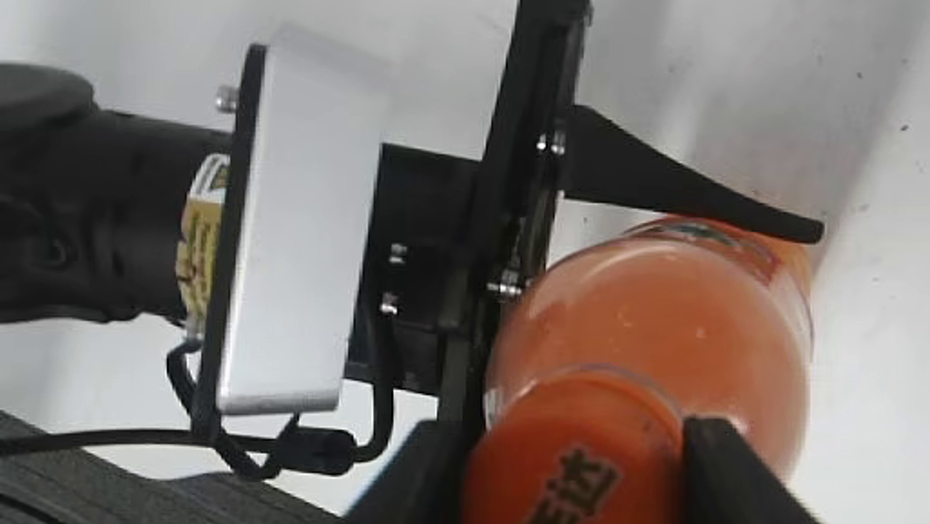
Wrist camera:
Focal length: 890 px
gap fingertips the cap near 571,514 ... 16mm
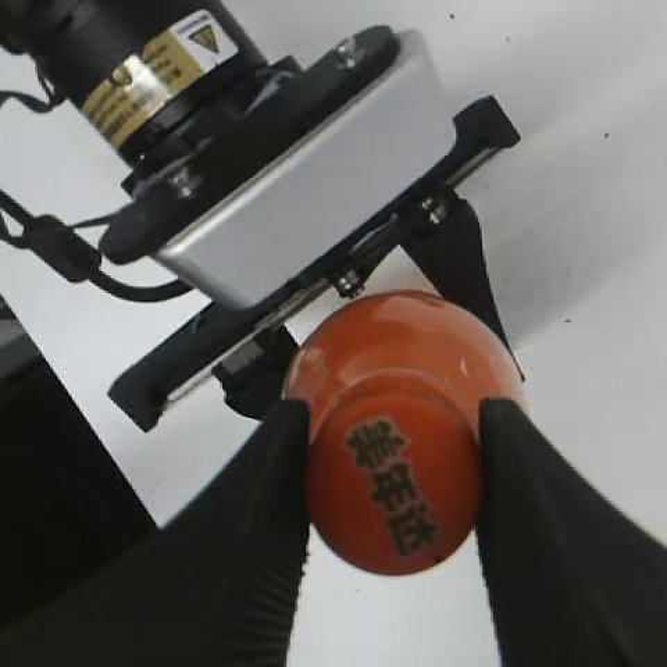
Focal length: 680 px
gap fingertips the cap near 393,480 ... 18mm
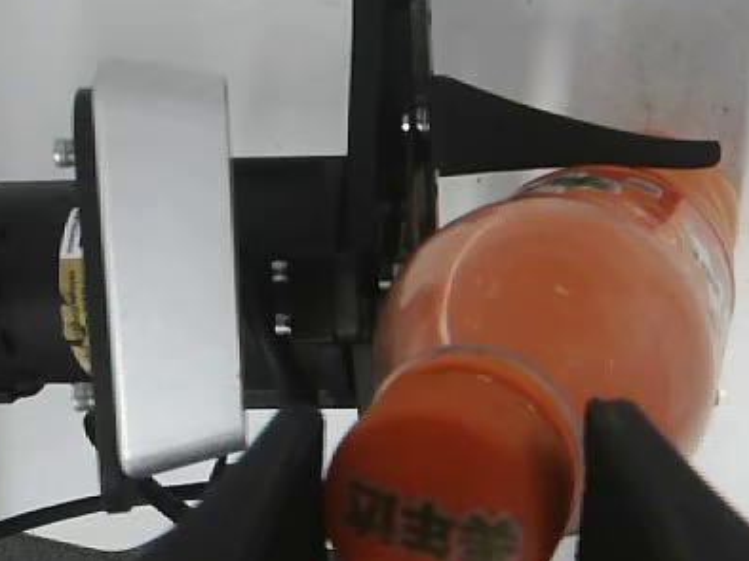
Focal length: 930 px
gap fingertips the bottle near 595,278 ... 40mm
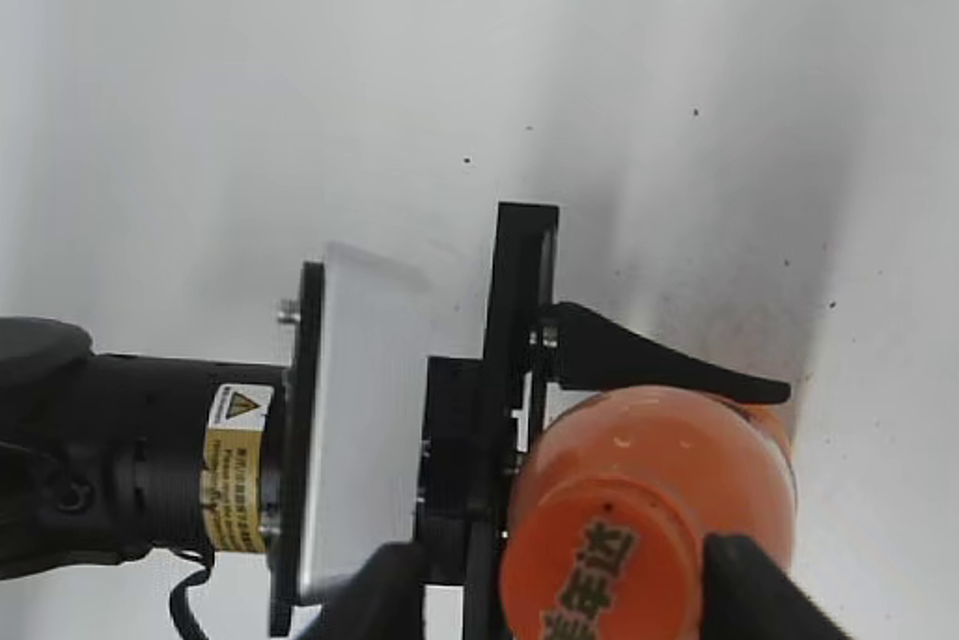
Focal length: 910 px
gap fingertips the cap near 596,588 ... 15mm
